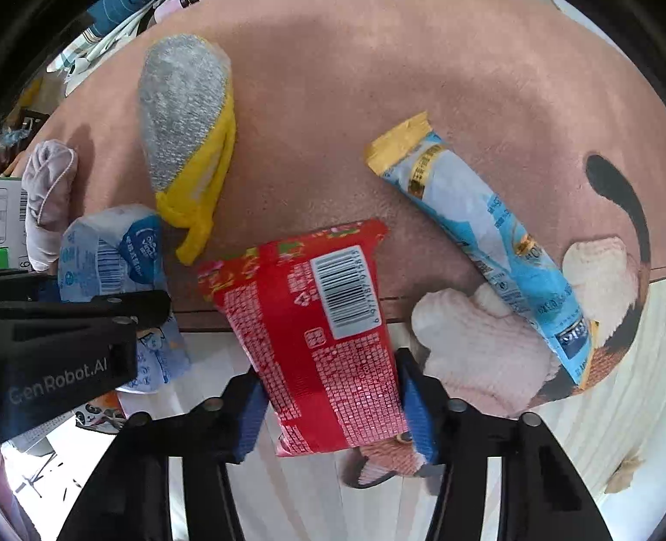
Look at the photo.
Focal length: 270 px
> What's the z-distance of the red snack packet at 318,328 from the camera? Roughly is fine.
10 cm
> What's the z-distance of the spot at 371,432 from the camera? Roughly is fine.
10 cm
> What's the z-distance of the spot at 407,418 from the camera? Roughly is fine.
9 cm
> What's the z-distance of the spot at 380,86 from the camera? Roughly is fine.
11 cm
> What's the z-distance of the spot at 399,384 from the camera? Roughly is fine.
10 cm
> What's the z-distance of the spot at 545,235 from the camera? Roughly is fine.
11 cm
